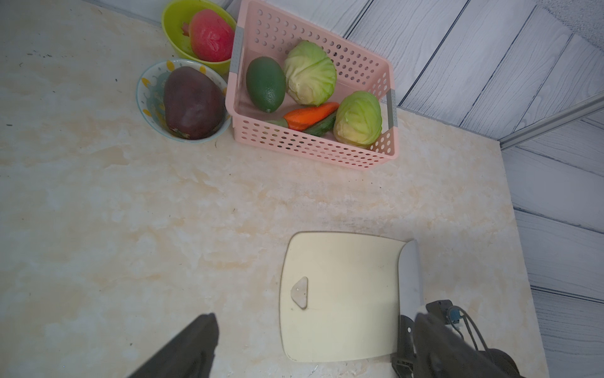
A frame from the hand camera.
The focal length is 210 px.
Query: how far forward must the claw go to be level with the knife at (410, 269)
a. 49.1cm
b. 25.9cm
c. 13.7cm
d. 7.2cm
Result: b.
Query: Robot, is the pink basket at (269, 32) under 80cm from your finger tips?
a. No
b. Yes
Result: b.
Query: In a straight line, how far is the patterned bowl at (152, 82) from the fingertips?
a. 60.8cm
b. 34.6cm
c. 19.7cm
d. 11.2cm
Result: b.
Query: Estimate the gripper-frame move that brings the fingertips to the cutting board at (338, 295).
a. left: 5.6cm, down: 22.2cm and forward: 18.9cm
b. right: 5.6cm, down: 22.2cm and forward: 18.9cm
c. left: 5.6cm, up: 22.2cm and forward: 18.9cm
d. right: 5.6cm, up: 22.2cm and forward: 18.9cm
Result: b.
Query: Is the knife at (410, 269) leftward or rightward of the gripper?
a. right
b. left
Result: a.
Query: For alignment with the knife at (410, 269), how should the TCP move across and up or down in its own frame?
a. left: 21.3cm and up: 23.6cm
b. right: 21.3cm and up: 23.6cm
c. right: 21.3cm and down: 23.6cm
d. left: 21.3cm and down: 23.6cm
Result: c.
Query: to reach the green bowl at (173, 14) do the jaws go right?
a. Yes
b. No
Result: b.
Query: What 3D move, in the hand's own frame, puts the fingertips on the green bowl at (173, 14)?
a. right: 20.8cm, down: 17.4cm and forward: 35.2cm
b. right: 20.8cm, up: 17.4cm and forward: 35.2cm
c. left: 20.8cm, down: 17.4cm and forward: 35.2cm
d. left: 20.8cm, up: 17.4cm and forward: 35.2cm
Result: d.
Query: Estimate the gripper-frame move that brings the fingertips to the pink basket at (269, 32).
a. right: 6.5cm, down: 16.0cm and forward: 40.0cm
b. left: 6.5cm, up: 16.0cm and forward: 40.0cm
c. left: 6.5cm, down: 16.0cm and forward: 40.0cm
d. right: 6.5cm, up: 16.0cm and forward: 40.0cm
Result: b.
